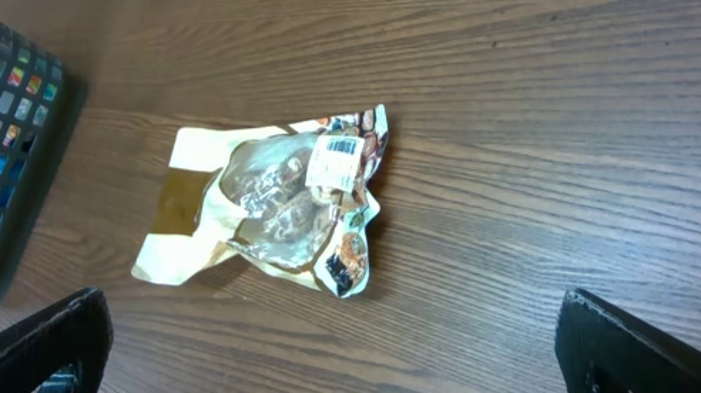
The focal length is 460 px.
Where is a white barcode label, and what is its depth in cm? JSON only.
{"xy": [332, 167], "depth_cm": 36.2}
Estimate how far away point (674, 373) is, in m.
0.063
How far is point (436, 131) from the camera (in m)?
0.364
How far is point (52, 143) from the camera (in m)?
0.622
